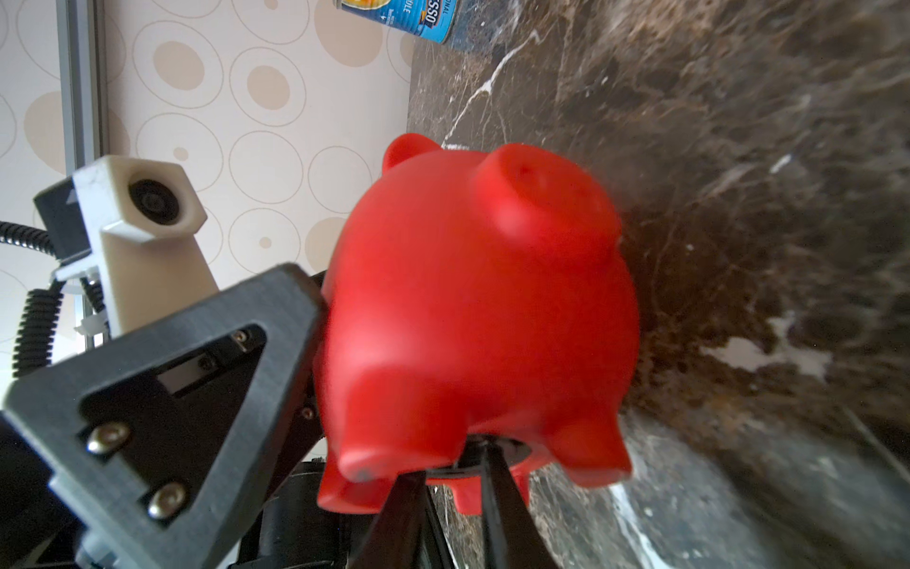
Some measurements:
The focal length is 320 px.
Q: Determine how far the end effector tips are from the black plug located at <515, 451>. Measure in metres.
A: The gap is 0.019m.
